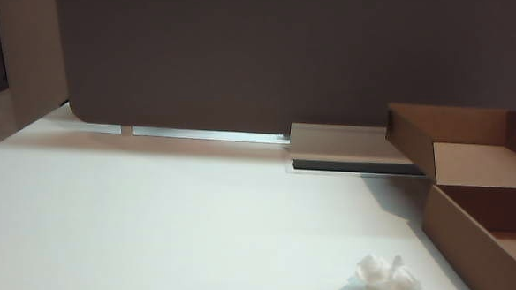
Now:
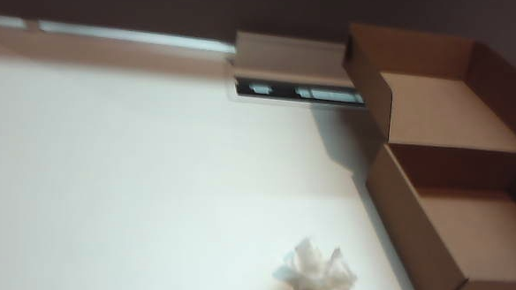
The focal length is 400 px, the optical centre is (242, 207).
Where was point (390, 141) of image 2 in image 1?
[439, 182]
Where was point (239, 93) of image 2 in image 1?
[295, 168]
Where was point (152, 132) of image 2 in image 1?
[223, 194]
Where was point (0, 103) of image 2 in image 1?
[103, 178]
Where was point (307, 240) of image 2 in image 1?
[368, 255]
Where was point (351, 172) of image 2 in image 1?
[406, 220]
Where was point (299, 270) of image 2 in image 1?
[363, 279]
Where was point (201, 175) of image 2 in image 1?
[266, 221]
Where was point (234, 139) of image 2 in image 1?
[294, 197]
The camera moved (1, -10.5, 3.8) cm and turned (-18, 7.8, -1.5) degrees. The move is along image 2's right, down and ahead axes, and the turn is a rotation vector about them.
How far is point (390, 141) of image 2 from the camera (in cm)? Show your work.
Same point in image 1: (439, 182)
Lens distortion: small
Corrected for the turn = (439, 182) rotated by (18, -7.8, 1.5) degrees = (388, 59)
Parallax in y = 59 - 141 = -82 px
Pixels from centre = 59 - 207 = -148 px
Depth = (focal length × move down - pixels from centre × move ahead) / parallax = (400 × (-10.5) - (-148) × 3.8) / (-82) = (-4200 - (-562.4)) / (-82) = -3637.6 / (-82) = 44.4 cm
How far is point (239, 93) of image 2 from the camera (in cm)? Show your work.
Same point in image 1: (295, 168)
Lens distortion: small
Corrected for the turn = (295, 168) rotated by (18, -7.8, 1.5) degrees = (245, 34)
Parallax in y = 34 - 93 = -59 px
Pixels from centre = 34 - 207 = -173 px
Depth = (focal length × move down - pixels from centre × move ahead) / parallax = (400 × (-10.5) - (-173) × 3.8) / (-59) = (-4200 - (-657.4)) / (-59) = -3542.6 / (-59) = 60.0 cm
